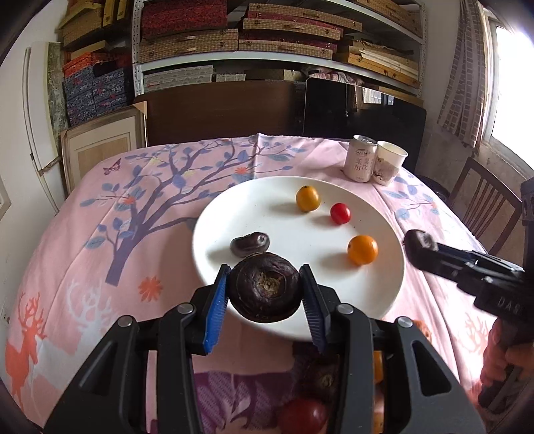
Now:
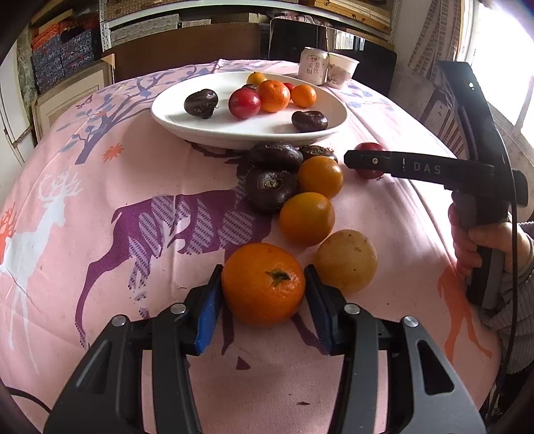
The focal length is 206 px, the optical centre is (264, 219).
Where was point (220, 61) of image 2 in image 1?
[259, 136]
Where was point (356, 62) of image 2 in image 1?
[404, 155]
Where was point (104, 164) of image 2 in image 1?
[142, 303]
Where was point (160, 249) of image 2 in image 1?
[225, 423]
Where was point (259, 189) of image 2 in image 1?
[319, 388]
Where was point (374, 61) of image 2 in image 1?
[404, 120]
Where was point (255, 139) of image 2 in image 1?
hidden
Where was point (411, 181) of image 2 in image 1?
[446, 323]
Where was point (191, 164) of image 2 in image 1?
[246, 336]
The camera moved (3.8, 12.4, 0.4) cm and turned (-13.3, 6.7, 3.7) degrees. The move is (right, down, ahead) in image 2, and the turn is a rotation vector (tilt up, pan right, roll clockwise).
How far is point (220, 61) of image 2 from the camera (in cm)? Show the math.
Match in image 1: (259, 136)
Lens distortion: too large to triangulate
Estimated depth ~ 45.4 cm
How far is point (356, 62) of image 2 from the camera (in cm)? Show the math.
Match in image 1: (404, 155)
Lens distortion: too large to triangulate
Estimated depth ~ 32.8 cm
